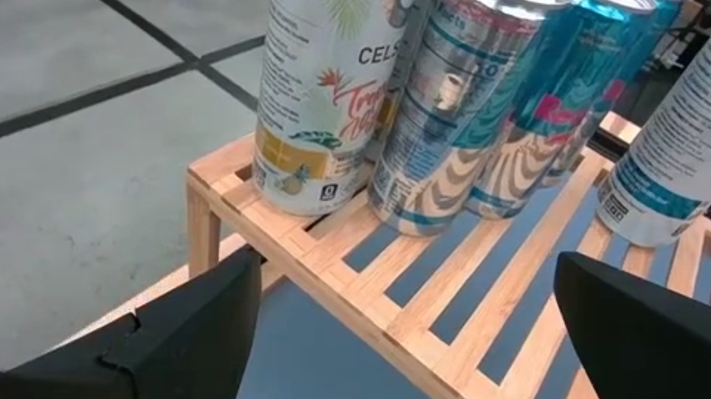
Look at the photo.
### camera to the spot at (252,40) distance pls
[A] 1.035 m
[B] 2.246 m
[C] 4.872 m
B

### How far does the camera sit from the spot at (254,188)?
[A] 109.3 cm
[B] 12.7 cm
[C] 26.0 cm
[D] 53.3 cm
C

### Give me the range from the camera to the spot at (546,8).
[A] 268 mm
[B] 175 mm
B

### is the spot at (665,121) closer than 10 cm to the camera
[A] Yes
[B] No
B

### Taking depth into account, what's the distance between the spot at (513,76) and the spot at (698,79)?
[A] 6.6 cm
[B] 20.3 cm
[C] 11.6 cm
C

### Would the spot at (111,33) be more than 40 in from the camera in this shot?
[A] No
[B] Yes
B

